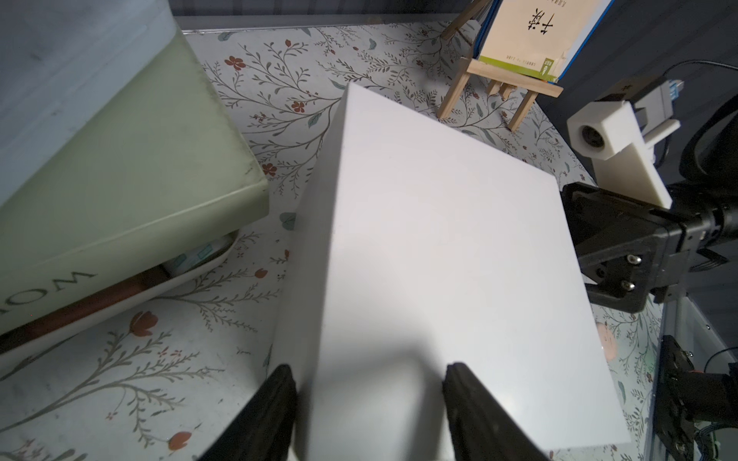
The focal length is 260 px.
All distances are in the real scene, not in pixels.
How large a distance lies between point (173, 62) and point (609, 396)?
0.29 meters

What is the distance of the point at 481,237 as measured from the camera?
0.441ft

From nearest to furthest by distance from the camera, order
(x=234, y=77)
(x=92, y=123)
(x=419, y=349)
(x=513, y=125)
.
1. (x=419, y=349)
2. (x=92, y=123)
3. (x=234, y=77)
4. (x=513, y=125)

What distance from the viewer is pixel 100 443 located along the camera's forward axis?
15.0cm

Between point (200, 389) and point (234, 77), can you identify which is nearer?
point (200, 389)

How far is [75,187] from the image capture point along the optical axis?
11.2cm

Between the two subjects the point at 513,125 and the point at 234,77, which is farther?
the point at 513,125

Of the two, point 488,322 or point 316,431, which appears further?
point 488,322

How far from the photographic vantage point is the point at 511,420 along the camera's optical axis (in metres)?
0.07

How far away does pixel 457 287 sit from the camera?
0.378 ft

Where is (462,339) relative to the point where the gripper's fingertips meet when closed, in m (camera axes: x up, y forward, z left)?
(0.008, 0.011, -0.038)

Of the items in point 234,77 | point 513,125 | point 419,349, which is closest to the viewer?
point 419,349

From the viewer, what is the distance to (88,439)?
0.487 ft

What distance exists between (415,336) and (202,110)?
0.521 feet

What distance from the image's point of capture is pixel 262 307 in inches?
8.25

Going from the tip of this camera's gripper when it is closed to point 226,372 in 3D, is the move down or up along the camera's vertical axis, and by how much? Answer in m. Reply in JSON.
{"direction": "down", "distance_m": 0.045}

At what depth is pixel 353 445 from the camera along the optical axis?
76 millimetres

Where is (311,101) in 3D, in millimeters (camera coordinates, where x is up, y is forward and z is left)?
(142, 306, 68)

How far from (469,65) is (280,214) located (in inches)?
11.66

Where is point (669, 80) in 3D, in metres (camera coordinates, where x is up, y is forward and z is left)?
(0.090, 0.165, -0.192)

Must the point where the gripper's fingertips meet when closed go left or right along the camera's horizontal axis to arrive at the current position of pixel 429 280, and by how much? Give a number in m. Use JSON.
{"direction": "right", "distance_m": 0.025}

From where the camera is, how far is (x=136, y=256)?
130 mm

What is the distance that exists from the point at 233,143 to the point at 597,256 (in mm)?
247

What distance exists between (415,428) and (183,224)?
0.14 m

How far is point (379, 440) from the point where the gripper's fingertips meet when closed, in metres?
0.02

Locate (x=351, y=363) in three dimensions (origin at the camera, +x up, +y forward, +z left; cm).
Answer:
(-4.1, 8.4, 0.6)

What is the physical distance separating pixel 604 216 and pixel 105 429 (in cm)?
36.6
